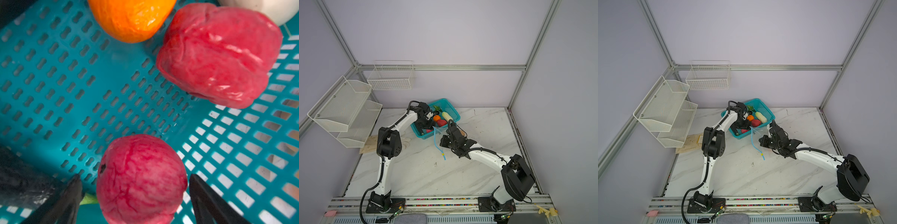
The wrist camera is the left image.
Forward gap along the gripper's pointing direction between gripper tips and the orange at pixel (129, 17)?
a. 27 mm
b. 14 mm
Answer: a. 27 mm
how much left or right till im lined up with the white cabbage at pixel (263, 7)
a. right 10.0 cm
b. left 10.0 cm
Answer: a. right 10.0 cm
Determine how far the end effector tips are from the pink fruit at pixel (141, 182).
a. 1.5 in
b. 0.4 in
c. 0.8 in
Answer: c. 0.8 in
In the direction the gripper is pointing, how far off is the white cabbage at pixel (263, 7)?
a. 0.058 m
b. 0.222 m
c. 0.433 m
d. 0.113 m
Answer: a. 0.058 m
